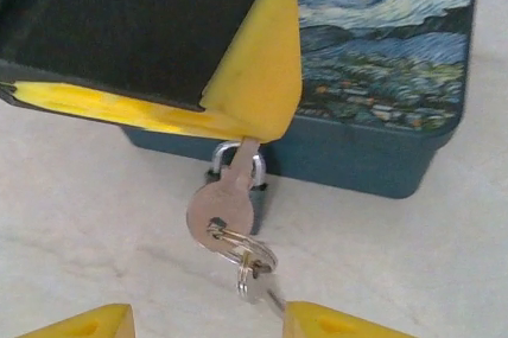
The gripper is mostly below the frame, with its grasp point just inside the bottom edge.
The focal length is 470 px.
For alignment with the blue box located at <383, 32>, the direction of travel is right.
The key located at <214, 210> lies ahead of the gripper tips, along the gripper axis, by 0.9 inches.
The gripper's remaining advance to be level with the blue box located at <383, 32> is 5.1 inches.
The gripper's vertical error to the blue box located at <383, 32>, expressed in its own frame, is 1.2 inches up.
